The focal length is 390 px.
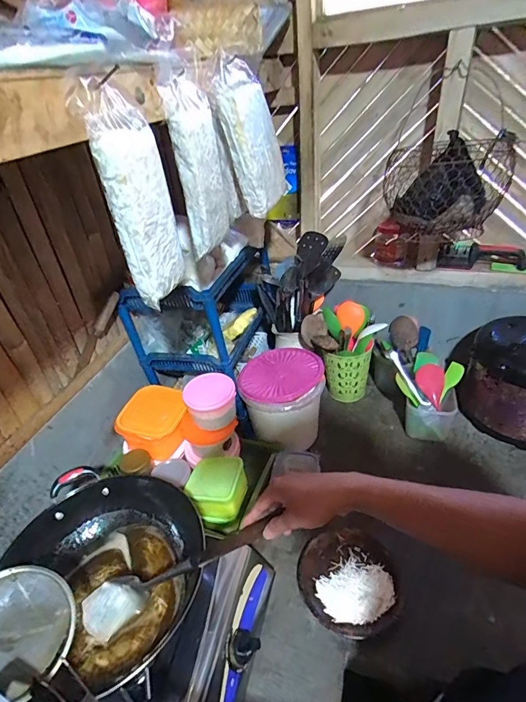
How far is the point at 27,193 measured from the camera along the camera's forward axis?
0.676m

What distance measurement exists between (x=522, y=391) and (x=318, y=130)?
812 millimetres

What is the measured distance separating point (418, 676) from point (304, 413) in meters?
0.493

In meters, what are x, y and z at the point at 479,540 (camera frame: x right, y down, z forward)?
(0.221, 0.193, 0.394)

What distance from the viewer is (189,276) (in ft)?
2.690

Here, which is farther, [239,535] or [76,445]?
[76,445]

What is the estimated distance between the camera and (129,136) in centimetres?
42.7

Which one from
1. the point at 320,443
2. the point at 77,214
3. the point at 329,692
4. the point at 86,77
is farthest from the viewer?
the point at 320,443

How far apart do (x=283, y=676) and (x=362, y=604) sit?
174mm

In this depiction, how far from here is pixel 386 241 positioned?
102.9 cm

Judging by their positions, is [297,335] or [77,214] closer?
[77,214]

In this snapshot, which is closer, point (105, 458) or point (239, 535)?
point (239, 535)

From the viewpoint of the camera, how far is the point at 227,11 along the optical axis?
64.4 centimetres

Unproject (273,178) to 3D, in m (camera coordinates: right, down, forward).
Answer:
(0.020, -0.334, 0.744)

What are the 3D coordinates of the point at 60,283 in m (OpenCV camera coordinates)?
(-0.406, -0.135, 0.771)

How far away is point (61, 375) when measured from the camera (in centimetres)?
79.6

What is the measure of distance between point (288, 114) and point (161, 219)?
27.17 inches

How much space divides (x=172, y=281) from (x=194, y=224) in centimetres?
13.7

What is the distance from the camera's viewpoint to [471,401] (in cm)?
95.4

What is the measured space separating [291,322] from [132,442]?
0.500 m

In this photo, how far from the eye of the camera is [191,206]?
59.8 cm

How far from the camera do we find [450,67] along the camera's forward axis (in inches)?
30.08

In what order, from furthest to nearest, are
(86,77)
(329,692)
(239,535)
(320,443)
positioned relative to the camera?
(320,443)
(329,692)
(239,535)
(86,77)
